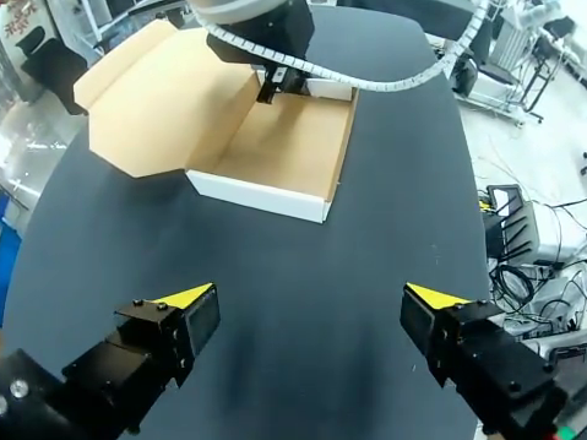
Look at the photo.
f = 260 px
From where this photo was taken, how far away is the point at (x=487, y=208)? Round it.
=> 38 inches.
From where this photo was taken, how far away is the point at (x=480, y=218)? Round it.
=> 10 inches.
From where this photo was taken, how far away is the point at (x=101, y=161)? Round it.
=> 13 inches.
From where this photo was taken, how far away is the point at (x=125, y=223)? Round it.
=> 11 inches.
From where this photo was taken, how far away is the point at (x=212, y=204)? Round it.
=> 11 inches.
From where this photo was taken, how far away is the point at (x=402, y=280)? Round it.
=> 9 inches.
